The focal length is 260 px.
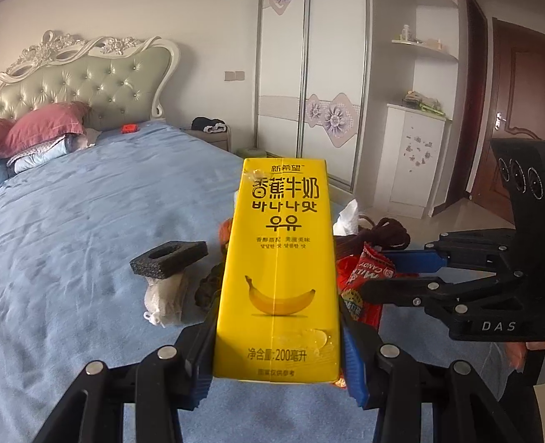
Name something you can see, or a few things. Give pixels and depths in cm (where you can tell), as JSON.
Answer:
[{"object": "blue bed", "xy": [48, 253]}, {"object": "black foam block", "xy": [171, 257], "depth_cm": 23.2}, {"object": "yellow banana milk carton", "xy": [279, 270], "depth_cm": 10.3}]

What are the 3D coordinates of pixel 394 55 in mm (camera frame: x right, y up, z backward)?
(769, 1089, -1258)

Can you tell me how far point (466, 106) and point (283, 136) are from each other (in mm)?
1566

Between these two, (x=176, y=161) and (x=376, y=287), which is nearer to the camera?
(x=376, y=287)

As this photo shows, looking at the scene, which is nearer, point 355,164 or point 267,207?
point 267,207

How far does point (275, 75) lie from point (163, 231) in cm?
202.3

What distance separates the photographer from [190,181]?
1.808ft

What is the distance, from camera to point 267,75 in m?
2.01

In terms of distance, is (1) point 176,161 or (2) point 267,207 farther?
(1) point 176,161

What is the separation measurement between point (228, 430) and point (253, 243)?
0.428ft

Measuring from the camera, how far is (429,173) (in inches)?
57.24

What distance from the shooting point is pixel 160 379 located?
0.193ft

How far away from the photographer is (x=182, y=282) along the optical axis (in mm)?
234

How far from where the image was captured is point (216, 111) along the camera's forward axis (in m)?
2.11

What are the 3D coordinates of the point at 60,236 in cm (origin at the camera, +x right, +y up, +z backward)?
(-38.3, -1.9, -34.5)

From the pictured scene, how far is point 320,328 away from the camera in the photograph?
3.43 inches

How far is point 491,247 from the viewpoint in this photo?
14.1cm

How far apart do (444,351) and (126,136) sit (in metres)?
1.58
